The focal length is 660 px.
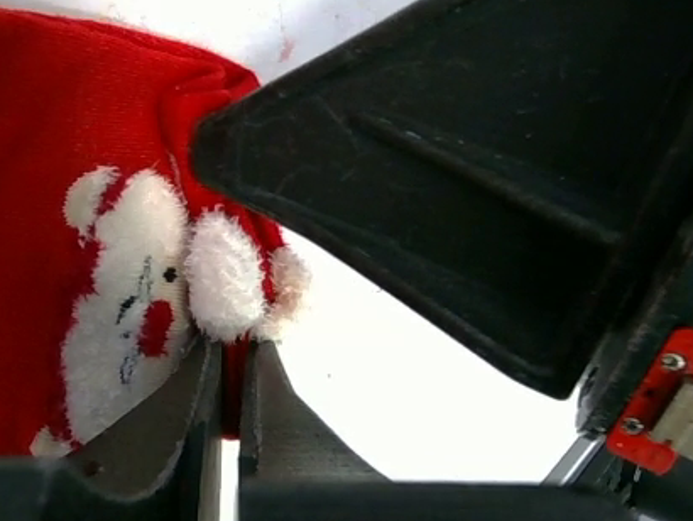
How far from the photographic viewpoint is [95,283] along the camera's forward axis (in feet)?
0.39

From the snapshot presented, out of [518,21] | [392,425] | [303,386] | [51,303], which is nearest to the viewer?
[518,21]

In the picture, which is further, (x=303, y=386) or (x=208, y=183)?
(x=303, y=386)

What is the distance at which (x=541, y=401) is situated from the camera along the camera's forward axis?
13.28 inches

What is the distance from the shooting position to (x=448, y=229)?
4.17 inches

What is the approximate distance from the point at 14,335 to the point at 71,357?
0.01 meters

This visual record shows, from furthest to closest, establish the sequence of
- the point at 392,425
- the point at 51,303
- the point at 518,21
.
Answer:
the point at 392,425, the point at 51,303, the point at 518,21

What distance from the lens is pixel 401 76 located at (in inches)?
4.07

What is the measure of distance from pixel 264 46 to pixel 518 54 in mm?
74

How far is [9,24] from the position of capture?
0.10 meters

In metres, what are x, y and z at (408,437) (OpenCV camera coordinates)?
(0.022, 0.064, 0.243)

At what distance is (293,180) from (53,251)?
0.04 m

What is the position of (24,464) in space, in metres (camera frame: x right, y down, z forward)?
(-0.017, 0.011, 0.032)

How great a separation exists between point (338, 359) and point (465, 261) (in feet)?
0.33

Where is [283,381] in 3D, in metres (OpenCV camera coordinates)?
(-0.011, 0.020, 0.111)

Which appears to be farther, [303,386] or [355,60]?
[303,386]

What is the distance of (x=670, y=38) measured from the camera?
88mm

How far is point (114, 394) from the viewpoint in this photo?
0.13 m

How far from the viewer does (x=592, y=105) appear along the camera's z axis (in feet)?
0.31

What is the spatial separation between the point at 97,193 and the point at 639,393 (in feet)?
0.30

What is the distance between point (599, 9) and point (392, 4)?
10.4 centimetres

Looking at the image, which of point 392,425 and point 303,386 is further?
point 392,425

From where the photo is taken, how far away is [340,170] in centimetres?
11.2
